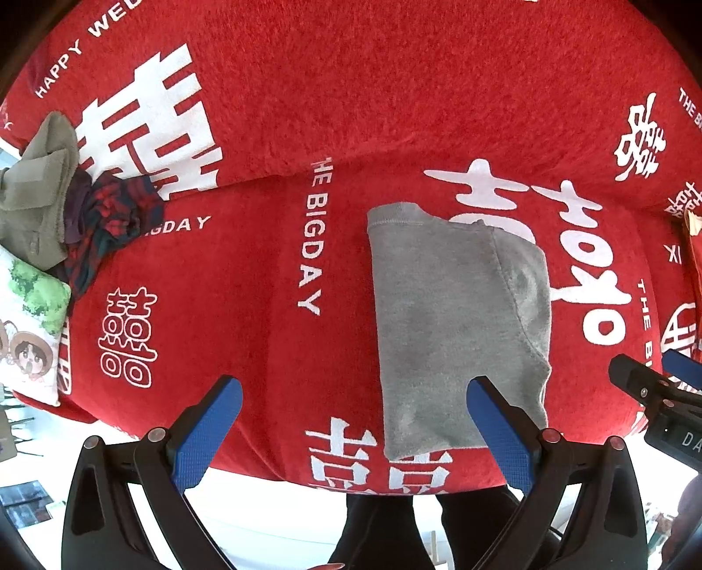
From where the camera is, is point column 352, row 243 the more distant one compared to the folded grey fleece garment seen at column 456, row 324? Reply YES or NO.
YES.
